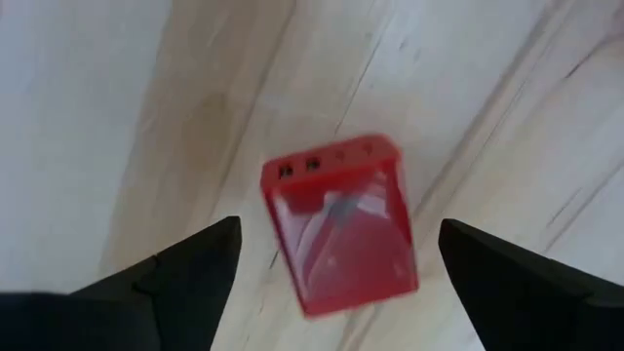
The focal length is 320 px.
| gap fingertips the red plug block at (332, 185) | 1.9 cm |
